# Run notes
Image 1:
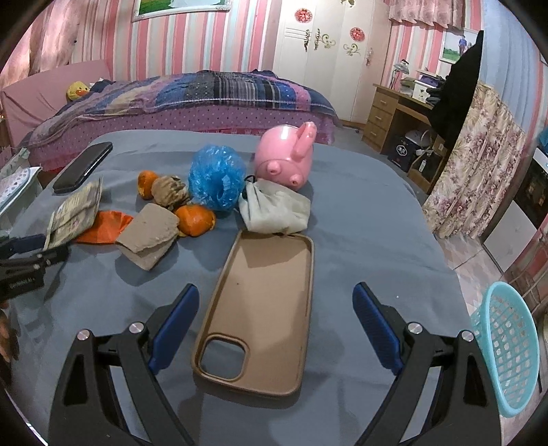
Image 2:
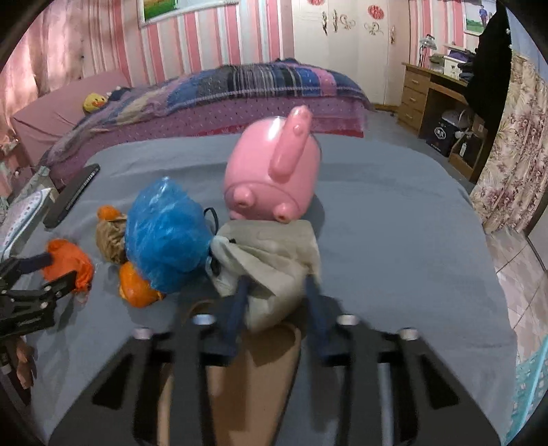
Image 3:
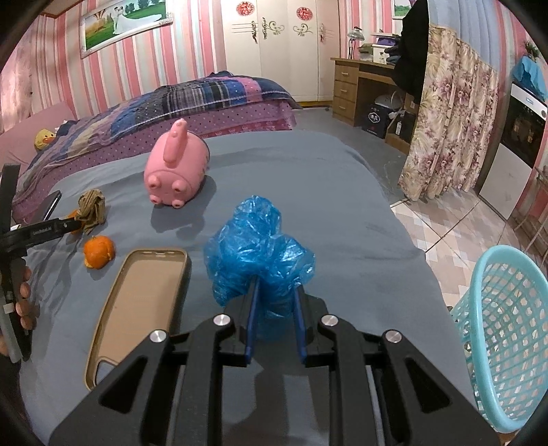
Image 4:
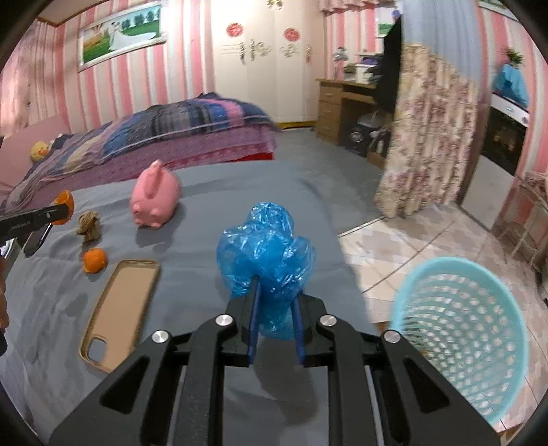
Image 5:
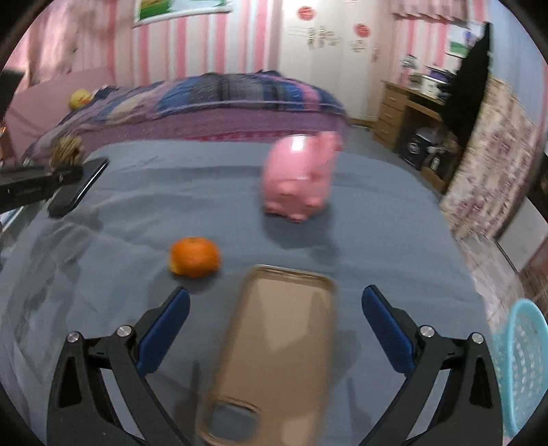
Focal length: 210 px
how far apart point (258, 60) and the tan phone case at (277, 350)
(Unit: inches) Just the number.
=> 123.9
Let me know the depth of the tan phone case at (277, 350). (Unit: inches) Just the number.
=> 5.2
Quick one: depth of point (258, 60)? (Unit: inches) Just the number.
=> 88.0
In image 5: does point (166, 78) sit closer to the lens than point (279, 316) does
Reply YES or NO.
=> NO
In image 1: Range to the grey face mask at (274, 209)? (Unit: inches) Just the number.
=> 8.1
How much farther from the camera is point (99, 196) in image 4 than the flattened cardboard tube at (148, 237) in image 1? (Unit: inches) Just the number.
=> 7.9
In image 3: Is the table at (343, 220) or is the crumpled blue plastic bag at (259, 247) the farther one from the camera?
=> table
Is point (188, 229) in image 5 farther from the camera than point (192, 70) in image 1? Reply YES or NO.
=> NO
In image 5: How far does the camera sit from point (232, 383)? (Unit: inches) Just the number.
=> 4.3
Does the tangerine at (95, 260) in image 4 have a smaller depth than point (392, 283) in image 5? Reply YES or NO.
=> NO
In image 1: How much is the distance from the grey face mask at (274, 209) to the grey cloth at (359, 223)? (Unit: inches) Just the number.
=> 4.6
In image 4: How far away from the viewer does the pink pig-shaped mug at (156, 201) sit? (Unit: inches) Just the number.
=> 10.3
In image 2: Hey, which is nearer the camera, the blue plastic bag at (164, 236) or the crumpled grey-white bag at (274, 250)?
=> blue plastic bag
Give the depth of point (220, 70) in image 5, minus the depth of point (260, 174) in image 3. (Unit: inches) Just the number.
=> 76.8
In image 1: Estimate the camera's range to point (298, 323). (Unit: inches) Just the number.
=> 6.0
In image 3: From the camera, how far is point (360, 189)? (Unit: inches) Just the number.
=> 9.4
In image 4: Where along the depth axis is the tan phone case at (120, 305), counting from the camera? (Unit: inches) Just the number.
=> 7.1
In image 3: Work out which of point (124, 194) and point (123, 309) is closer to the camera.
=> point (123, 309)
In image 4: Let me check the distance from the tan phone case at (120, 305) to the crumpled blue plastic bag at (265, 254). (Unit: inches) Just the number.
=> 7.8
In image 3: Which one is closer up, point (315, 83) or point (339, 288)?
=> point (339, 288)
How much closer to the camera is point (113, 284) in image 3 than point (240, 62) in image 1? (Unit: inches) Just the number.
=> 82.6
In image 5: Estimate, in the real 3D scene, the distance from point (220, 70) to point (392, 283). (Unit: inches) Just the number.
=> 120.9
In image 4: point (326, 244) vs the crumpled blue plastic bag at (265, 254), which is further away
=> point (326, 244)
